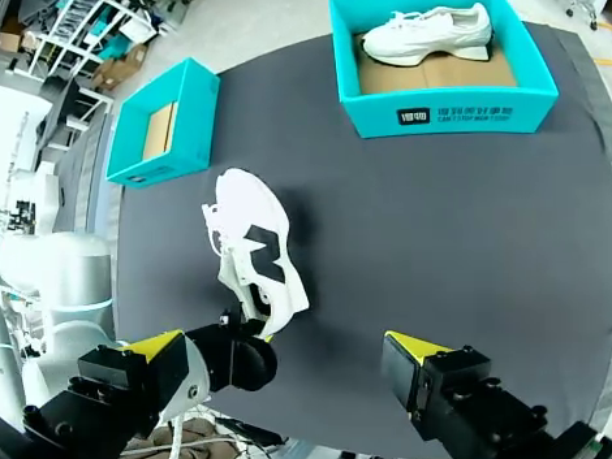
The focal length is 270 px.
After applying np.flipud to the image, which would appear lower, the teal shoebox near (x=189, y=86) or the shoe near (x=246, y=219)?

the teal shoebox

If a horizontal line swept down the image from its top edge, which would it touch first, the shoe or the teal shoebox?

the teal shoebox

